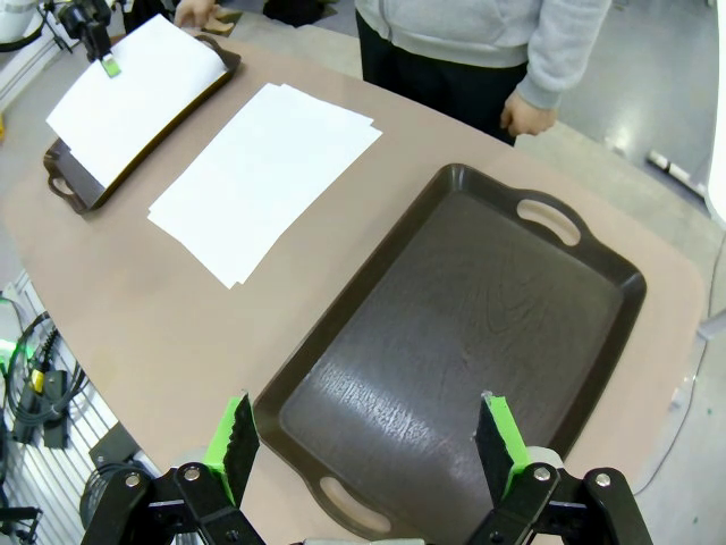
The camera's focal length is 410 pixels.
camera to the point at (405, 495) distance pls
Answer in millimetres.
Estimated at 370 millimetres.
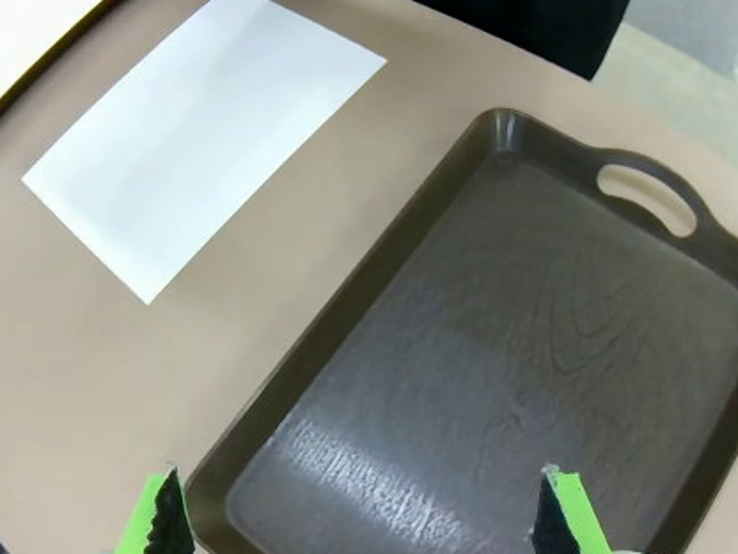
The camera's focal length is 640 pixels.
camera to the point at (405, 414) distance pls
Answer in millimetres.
Estimated at 420 millimetres.
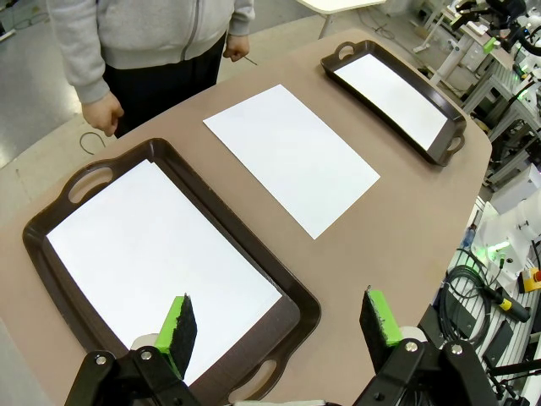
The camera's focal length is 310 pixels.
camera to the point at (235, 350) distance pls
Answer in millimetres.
Estimated at 380 millimetres.
